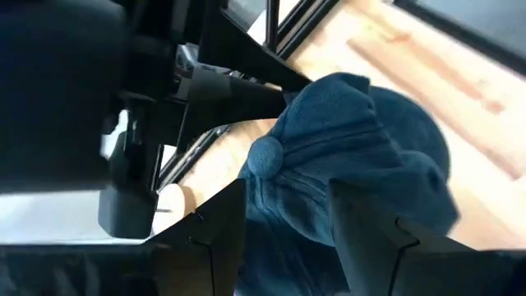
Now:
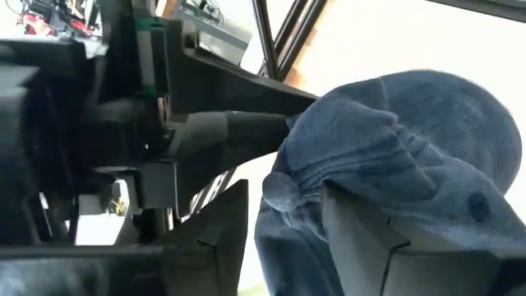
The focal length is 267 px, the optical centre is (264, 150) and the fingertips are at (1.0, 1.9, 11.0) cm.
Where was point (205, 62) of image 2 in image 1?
[235, 25]
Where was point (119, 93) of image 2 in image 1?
[152, 30]
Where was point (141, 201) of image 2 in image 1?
[145, 132]
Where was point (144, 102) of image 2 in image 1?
[170, 45]
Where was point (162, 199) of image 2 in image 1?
[161, 135]
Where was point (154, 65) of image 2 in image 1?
[187, 14]
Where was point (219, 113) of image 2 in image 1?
[223, 74]
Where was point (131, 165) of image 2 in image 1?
[155, 98]
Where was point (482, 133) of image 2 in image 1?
[428, 151]
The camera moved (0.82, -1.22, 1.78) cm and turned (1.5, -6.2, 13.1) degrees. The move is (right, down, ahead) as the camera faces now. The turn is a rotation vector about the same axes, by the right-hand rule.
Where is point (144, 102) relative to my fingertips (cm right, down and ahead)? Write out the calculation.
Match in image 1: (170, 45)
Lens distortion: small
Without the rotation = (170, 45) rotated by (-1.5, 6.2, -13.1) degrees = (182, 76)
Disparity in x = 182 - 144 = 38 px
Pixels from centre = 182 - 264 = -82 px
Depth = (focal length * move right - pixels from centre * move ahead) / disparity = (267 * 0.82 - (-82) * 1.78) / 38 = (218.94 - (-145.96)) / 38 = 364.9 / 38 = 9.6 cm
Right of the camera = (x - centre x) * depth / focal length = (144 - 264) * 9.6 / 267 = -4.3 cm
Down from the camera = (y - centre y) * depth / focal length = (102 - 150) * 9.6 / 267 = -1.7 cm
Offset = (right, down, depth) - fingertips = (-4.3, -1.7, 9.6) - (1.0, 1.9, 11.0) = (-5.3, -3.6, -1.4) cm
Between the fingers? no
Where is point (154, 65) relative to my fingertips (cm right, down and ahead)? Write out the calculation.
Match in image 1: (187, 14)
Lens distortion: small
Without the rotation = (187, 14) rotated by (-1.5, 6.2, -13.1) degrees = (191, 43)
Disparity in x = 191 - 154 = 37 px
Pixels from centre = 191 - 264 = -73 px
Depth = (focal length * move right - pixels from centre * move ahead) / disparity = (267 * 0.82 - (-73) * 1.78) / 37 = (218.94 - (-129.94)) / 37 = 348.88 / 37 = 9.4 cm
Right of the camera = (x - centre x) * depth / focal length = (154 - 264) * 9.4 / 267 = -3.9 cm
Down from the camera = (y - centre y) * depth / focal length = (65 - 150) * 9.4 / 267 = -3.0 cm
Offset = (right, down, depth) - fingertips = (-3.9, -3.0, 9.4) - (1.0, 1.9, 11.0) = (-4.9, -4.9, -1.6) cm
Between the fingers? no
